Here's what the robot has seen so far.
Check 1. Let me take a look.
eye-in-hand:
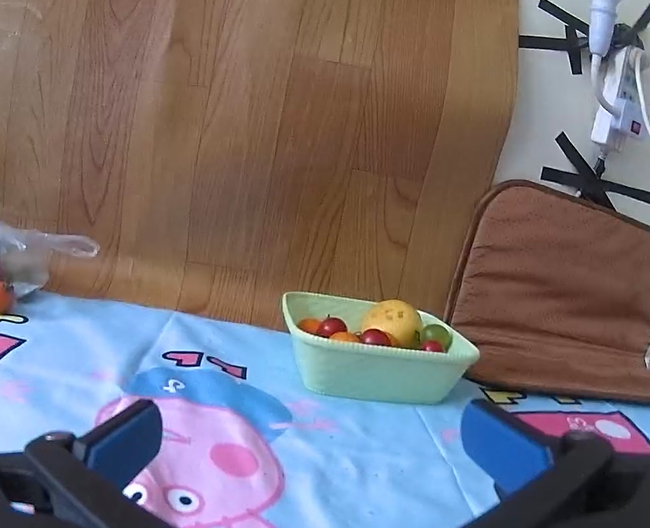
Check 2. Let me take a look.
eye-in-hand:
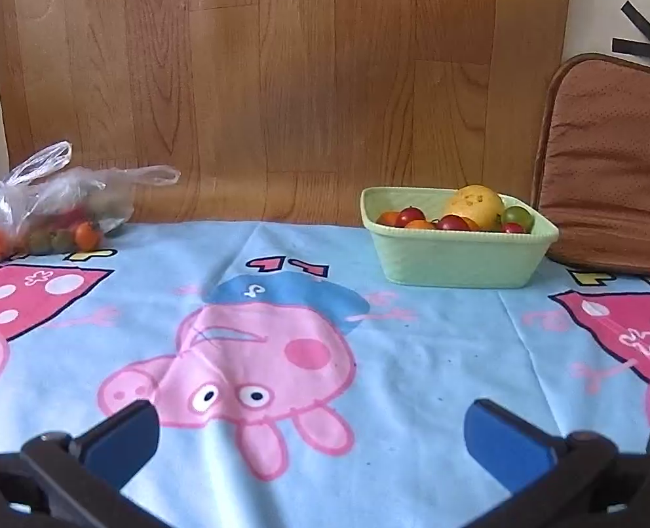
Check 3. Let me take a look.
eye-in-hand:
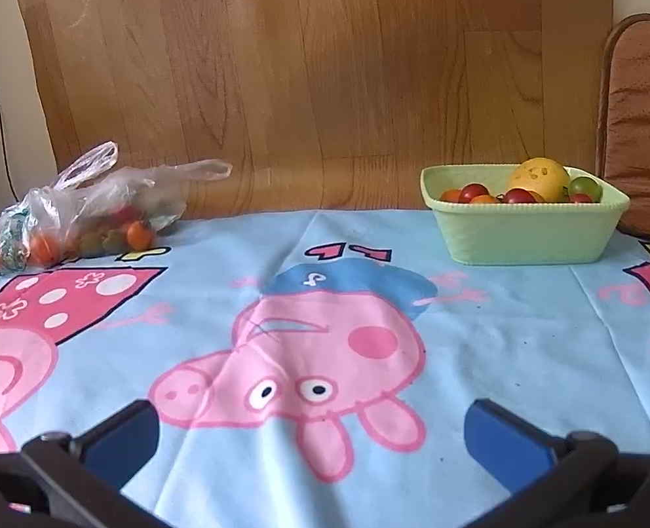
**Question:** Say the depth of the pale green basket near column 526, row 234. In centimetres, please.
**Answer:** I'd estimate 34.7 centimeters.

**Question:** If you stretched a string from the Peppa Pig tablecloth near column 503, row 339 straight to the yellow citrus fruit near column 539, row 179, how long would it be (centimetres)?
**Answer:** Best guess: 21.6 centimeters.

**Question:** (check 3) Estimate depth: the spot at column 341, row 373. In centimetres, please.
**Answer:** About 26.8 centimeters.

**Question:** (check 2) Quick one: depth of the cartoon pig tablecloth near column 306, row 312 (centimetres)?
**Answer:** The cartoon pig tablecloth near column 306, row 312 sits about 36.3 centimeters away.

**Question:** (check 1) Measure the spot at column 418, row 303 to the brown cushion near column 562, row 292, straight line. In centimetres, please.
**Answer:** ~20.4 centimeters

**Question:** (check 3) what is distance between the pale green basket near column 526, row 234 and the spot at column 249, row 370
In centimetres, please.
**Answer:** Roughly 22.5 centimeters in a straight line.

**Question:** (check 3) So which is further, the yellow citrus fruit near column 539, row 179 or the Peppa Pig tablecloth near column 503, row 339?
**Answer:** Looks like the yellow citrus fruit.

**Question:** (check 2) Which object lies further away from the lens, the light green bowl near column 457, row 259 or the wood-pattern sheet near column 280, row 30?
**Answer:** The more distant is the wood-pattern sheet.

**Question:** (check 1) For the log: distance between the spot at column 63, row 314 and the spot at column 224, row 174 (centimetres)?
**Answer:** Around 23.9 centimeters, point to point.

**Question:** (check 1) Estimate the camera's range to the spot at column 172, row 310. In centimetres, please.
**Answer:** 53.1 centimeters.

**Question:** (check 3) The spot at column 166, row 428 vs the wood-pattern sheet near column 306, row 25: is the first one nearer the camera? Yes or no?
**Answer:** yes

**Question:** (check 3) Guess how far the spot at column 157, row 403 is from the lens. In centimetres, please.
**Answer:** The spot at column 157, row 403 sits about 25.5 centimeters away.

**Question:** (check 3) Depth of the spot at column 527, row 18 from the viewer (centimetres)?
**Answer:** It's about 45.1 centimeters away.

